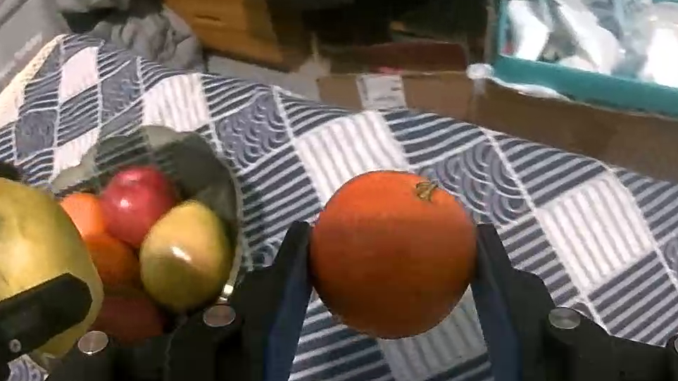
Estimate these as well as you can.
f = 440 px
For a two-finger grasp, how wide is the round orange fruit seen at (392, 251)?
=> 1.6 in.
I want the one farther from the camera, the yellow-green fruit seen at (24, 235) or the dark red apple seen at (137, 197).
=> The dark red apple.
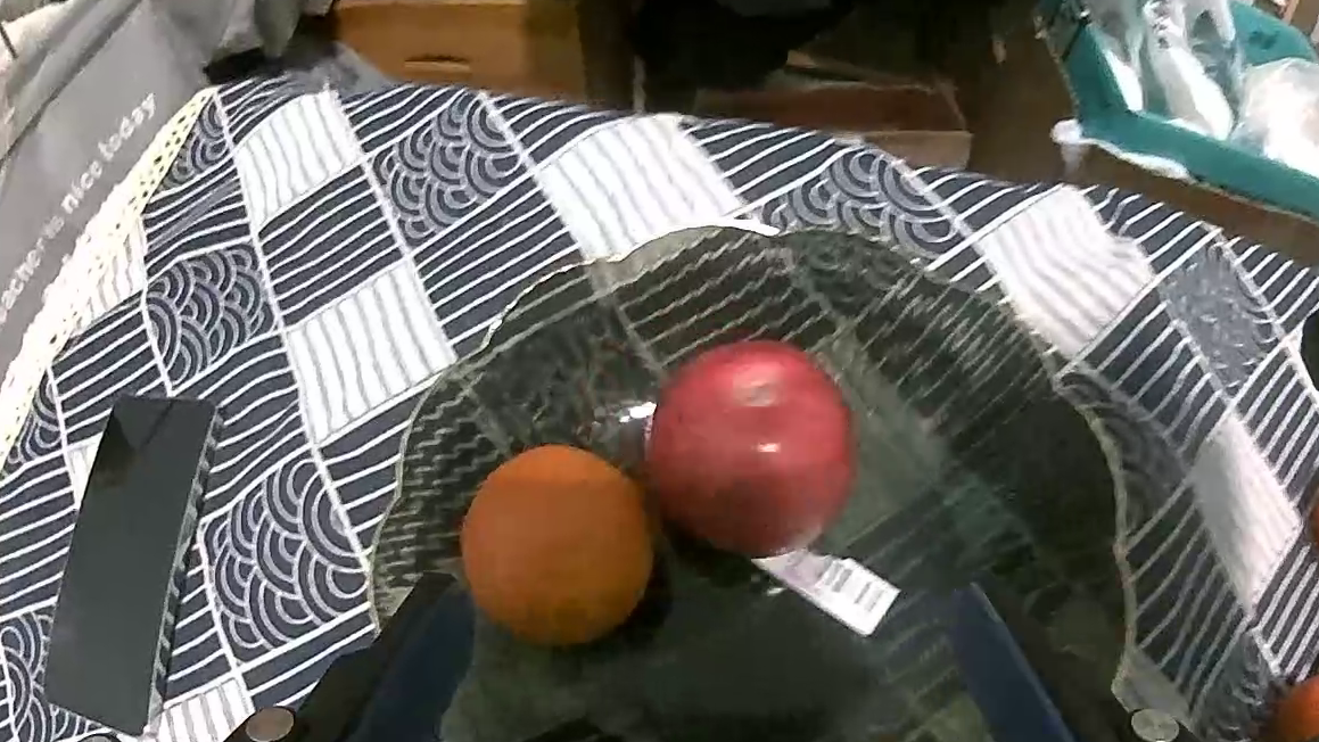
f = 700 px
For a two-finger grasp, how wide is the red apple seen at (749, 447)?
=> 2.7 in.
